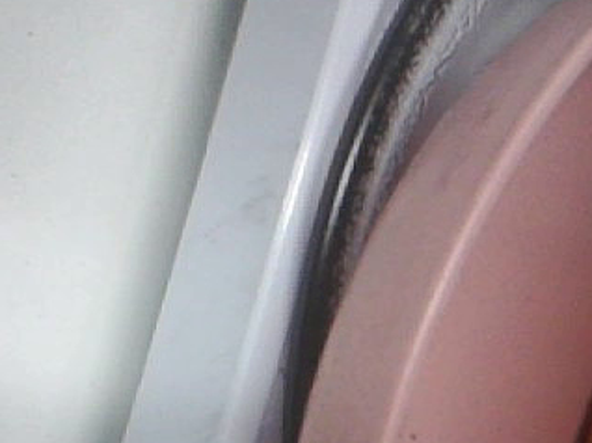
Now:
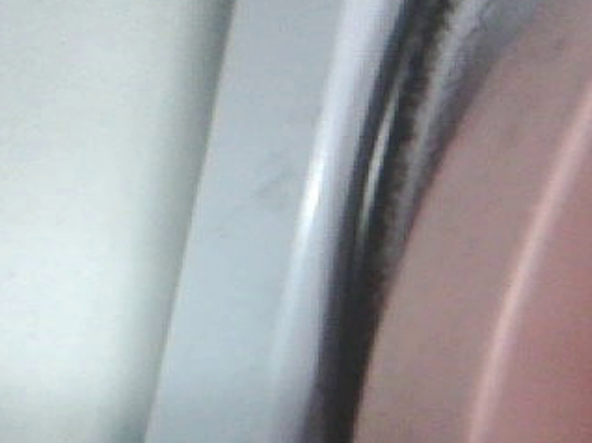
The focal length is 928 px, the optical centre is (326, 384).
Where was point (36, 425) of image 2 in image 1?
[38, 393]
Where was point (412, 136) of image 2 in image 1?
[372, 169]
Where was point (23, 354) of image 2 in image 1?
[30, 332]
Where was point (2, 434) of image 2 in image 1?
[10, 399]
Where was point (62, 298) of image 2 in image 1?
[66, 286]
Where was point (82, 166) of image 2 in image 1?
[89, 175]
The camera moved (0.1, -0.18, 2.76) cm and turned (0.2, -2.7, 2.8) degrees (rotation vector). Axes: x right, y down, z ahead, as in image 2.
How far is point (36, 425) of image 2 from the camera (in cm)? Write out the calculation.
In image 1: (38, 393)
Lens distortion: small
Corrected for the turn = (38, 393) rotated by (-0.2, 2.7, -2.8) degrees = (86, 409)
Parallax in x = 86 - 36 = 50 px
Pixels from centre = 86 - 326 = -240 px
Depth = (focal length * move right - pixels from centre * move ahead) / parallax = (928 * 0.1 - (-240) * 2.76) / 50 = (92.8 - (-662.4)) / 50 = 755.2 / 50 = 15.1 cm
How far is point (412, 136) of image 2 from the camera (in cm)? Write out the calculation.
In image 1: (372, 169)
Lens distortion: small
Corrected for the turn = (372, 169) rotated by (-0.2, 2.7, -2.8) degrees = (405, 169)
Parallax in y = 169 - 136 = 33 px
Pixels from centre = 169 - 384 = -215 px
Depth = (focal length * move down - pixels from centre * move ahead) / parallax = (928 * (-0.18) - (-215) * 2.76) / 33 = (-167.04 - (-593.4)) / 33 = 426.36 / 33 = 12.9 cm
